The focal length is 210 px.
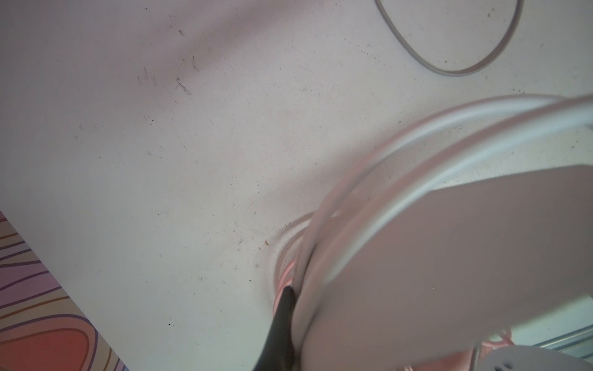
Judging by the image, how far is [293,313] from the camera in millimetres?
76

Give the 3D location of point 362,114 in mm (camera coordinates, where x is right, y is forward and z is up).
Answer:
(73, 235, 71)

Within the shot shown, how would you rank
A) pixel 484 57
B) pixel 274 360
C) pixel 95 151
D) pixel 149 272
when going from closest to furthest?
pixel 274 360, pixel 484 57, pixel 95 151, pixel 149 272

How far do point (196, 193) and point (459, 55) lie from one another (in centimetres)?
33.2

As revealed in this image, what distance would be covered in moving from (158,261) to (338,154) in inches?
10.93

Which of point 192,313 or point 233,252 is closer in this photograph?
point 233,252

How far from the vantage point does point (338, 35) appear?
21.9 cm

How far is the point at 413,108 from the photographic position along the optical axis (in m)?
0.23

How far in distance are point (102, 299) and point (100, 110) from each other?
9.93 inches

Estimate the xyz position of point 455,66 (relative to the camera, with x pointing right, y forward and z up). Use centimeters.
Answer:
(16.7, 22.1, 11.5)

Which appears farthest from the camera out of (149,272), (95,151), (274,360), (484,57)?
(149,272)

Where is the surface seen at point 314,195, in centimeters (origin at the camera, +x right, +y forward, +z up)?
(2.1, 25.7, -1.6)

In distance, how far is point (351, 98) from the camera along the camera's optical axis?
0.759 ft

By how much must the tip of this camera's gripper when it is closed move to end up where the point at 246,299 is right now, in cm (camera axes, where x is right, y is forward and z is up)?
(-7.3, 20.0, -10.4)

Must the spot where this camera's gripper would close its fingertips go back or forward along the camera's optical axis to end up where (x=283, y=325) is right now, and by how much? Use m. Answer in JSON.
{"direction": "back", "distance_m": 0.024}

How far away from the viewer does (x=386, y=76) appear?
225 millimetres

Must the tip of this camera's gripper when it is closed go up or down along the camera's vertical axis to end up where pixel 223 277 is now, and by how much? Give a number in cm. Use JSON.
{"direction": "down", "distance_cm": 7.3}

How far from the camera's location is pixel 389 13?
0.697 ft

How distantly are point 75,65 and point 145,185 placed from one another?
145 millimetres

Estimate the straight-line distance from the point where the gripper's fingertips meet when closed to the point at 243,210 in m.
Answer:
0.18

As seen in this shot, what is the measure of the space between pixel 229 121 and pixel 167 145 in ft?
0.27

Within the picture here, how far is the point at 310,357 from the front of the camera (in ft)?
0.21

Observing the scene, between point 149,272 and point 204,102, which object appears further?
point 149,272

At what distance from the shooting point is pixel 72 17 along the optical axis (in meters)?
0.23

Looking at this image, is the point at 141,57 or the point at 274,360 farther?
the point at 141,57

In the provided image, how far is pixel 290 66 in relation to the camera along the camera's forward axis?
22.7 cm

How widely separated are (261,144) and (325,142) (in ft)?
0.25
